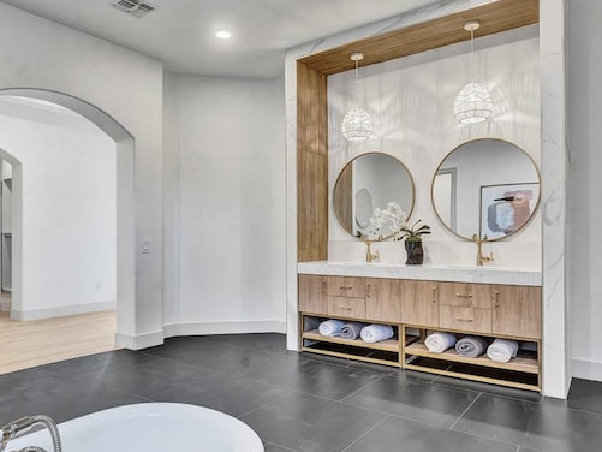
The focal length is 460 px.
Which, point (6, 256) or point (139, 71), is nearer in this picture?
point (139, 71)

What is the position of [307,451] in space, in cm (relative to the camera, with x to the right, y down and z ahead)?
(3, 113, 230)

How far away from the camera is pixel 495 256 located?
3768mm

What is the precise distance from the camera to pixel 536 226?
3632 millimetres

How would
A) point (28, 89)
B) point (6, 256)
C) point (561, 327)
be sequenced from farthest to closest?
point (6, 256)
point (28, 89)
point (561, 327)

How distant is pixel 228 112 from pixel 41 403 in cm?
352

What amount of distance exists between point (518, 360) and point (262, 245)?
2930 mm

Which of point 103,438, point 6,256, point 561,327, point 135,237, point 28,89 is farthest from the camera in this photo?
point 6,256

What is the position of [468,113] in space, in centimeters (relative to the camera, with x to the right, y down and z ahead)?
(131, -88, 360)

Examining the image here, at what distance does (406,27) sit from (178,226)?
316 cm

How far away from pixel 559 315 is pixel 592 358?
0.76 meters

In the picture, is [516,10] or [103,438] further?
[516,10]

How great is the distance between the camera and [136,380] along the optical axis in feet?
11.4

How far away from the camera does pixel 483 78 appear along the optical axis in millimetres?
3869

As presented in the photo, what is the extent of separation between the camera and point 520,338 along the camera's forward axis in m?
3.21

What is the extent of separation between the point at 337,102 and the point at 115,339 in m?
3.32

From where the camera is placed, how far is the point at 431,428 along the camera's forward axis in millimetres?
2580

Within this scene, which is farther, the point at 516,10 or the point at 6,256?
the point at 6,256

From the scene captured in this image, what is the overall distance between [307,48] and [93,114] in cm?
213

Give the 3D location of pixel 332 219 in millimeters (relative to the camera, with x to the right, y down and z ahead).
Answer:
(320, -68, 4697)

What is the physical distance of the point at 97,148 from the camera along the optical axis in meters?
7.04

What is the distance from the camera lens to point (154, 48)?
4.49 meters

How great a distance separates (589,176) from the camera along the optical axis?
11.5 feet
